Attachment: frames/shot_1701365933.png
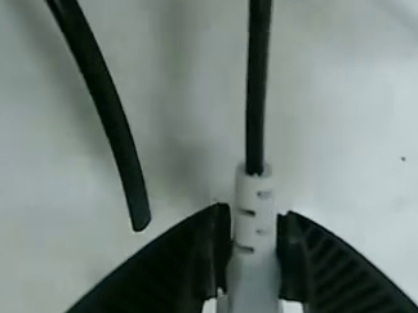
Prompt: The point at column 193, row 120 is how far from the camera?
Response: 0.127 m

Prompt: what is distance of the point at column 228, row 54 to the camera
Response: 0.121 m

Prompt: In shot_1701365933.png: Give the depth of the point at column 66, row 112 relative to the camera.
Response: 0.128 m

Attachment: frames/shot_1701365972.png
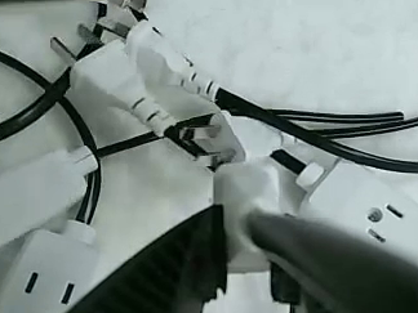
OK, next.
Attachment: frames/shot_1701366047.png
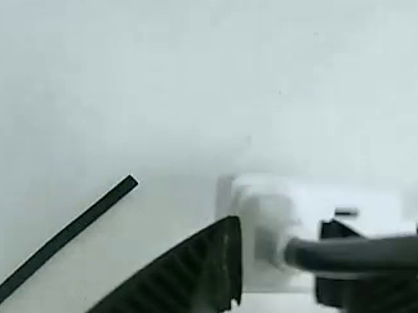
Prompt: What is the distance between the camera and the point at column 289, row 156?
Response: 0.240 m

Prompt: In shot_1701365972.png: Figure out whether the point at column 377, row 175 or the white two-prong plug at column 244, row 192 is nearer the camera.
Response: The white two-prong plug at column 244, row 192

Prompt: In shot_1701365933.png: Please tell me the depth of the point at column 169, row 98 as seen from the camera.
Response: 0.125 m

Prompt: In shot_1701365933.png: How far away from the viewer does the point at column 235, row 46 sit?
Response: 0.120 m

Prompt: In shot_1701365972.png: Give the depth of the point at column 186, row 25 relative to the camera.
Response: 0.253 m

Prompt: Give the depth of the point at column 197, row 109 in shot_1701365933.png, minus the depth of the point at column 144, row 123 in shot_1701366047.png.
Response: -0.128 m

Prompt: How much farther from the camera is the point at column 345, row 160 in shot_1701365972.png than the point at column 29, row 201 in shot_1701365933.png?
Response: 0.092 m

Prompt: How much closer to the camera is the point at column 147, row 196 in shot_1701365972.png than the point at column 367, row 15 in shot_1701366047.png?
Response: 0.037 m

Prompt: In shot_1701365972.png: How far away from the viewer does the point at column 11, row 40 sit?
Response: 0.245 m

